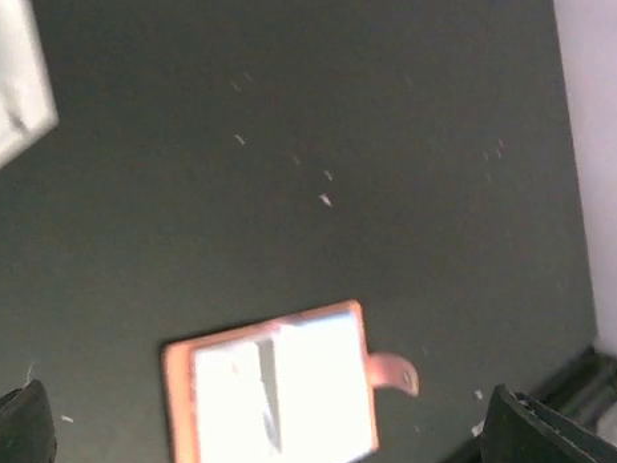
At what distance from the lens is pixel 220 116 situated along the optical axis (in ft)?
0.993

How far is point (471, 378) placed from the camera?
47.8 centimetres

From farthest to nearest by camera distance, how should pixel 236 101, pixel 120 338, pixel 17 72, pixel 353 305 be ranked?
pixel 353 305
pixel 236 101
pixel 120 338
pixel 17 72

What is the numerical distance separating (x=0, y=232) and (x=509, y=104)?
0.529 meters

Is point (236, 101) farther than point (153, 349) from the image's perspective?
Yes

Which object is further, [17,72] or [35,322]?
[35,322]

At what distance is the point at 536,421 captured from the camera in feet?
0.267

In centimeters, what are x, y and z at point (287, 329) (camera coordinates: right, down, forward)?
(-1.3, 5.9, 31.4)

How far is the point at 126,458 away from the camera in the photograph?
24.3 cm

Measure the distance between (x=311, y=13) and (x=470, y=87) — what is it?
0.221 m

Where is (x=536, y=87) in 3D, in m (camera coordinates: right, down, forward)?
(0.269, -0.171, 0.641)

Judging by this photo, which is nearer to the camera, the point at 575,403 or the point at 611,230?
the point at 575,403

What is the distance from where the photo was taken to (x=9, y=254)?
21.4cm

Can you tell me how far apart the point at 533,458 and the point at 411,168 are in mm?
373

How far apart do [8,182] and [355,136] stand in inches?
9.62

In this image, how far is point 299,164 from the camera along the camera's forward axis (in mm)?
345

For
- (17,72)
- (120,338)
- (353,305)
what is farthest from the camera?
(353,305)

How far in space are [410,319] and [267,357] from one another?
158mm

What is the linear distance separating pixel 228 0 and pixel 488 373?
1.300 ft

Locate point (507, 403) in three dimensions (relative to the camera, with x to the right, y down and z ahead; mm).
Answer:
(33, 29, 89)

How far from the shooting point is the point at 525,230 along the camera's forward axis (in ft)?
1.922

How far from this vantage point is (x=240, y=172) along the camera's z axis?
30.9 cm

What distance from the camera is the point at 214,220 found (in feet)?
0.961
